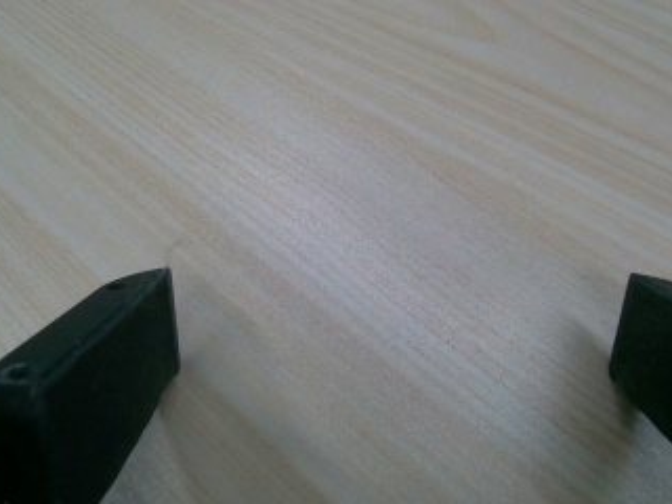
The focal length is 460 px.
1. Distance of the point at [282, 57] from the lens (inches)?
Somewhere near 5.6 in.
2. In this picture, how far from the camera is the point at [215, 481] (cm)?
Estimated at 8.9 cm.
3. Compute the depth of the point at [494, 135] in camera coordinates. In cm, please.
The camera is 12.6 cm from the point at [494, 135].
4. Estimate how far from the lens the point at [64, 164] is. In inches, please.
4.9 in.
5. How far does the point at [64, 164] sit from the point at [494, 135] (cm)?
About 11.8 cm apart.
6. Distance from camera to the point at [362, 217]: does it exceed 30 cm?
no
